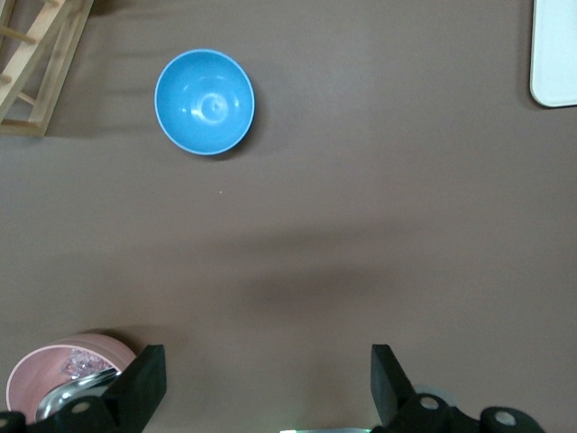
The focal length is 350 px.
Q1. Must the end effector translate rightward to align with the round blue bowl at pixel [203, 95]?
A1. no

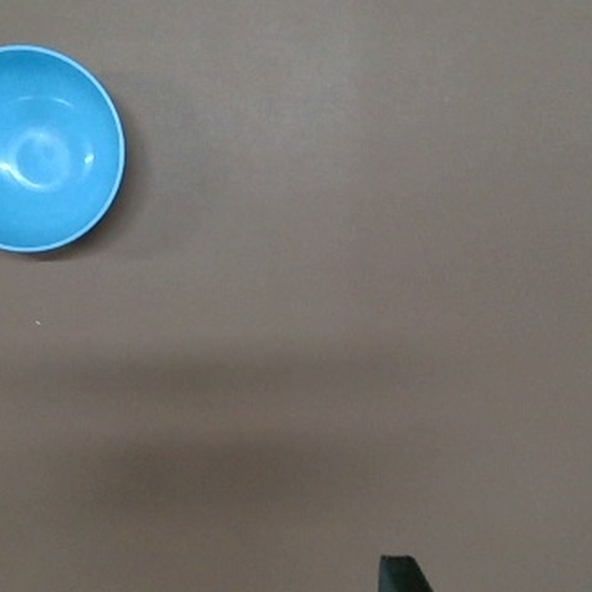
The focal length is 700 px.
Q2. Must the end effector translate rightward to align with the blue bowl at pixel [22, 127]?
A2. no

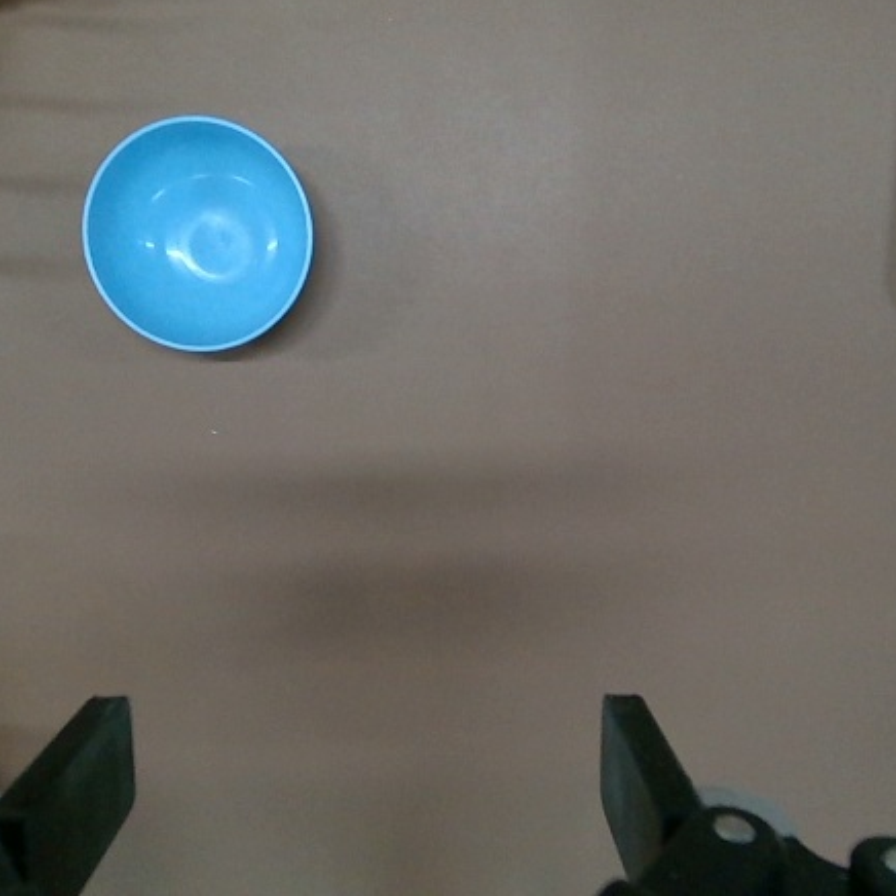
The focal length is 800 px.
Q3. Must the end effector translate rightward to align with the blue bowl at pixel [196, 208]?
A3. no

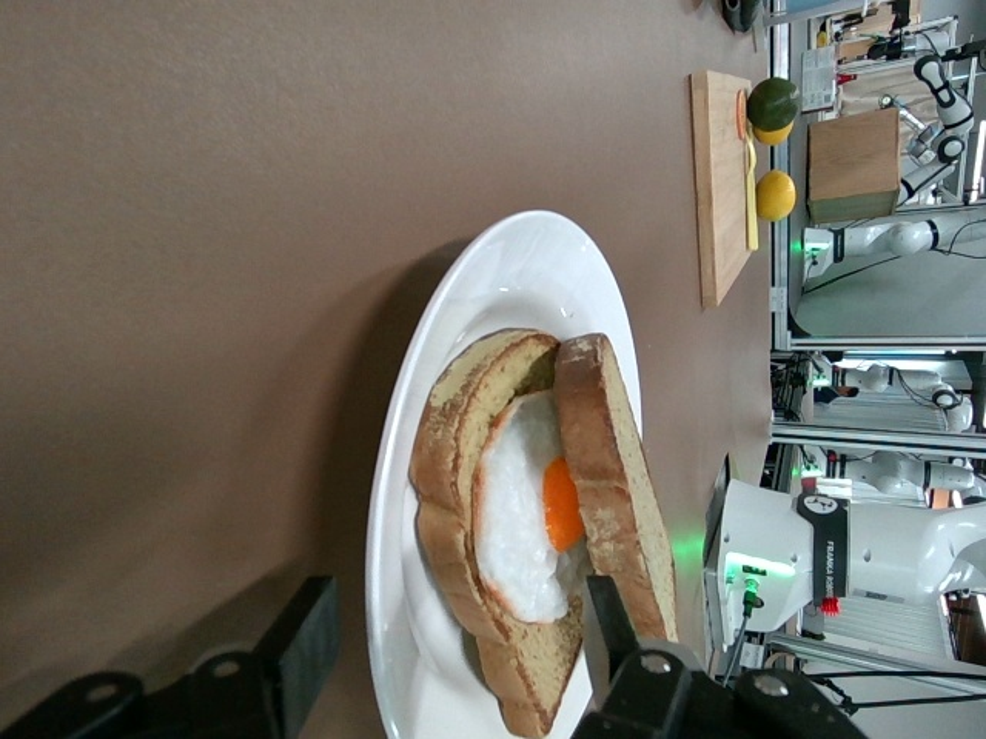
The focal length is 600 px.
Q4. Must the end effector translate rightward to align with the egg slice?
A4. yes

